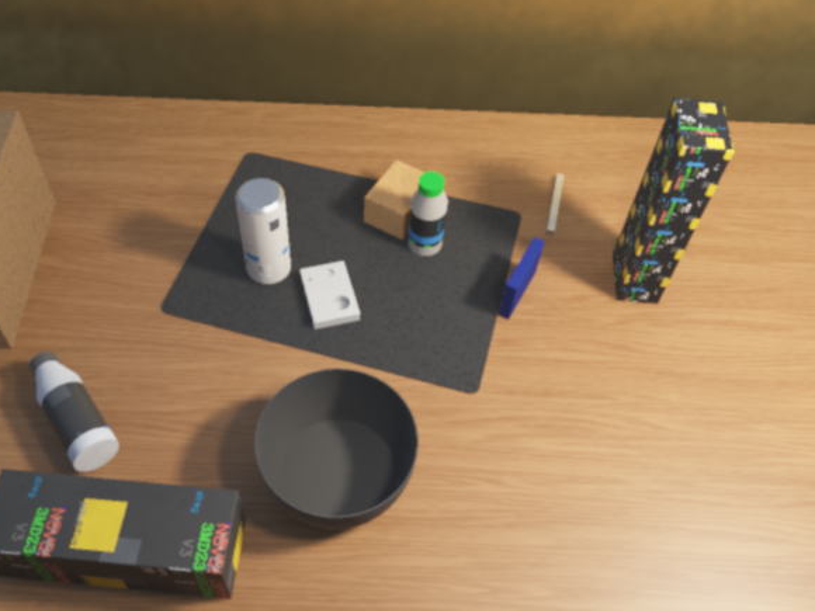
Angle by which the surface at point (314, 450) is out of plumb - 90 deg
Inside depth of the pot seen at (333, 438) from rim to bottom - 7.3 centimetres
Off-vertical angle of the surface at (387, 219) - 0 deg
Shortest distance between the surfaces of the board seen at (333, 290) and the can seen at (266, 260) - 1.4 centimetres
